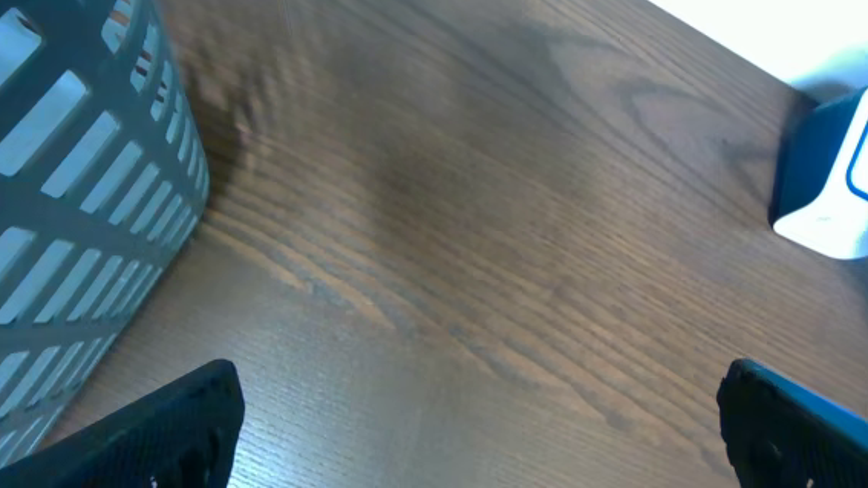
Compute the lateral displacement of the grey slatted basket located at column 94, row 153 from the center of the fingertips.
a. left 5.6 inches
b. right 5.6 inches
a
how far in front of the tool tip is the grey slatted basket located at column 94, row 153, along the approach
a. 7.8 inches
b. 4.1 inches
b
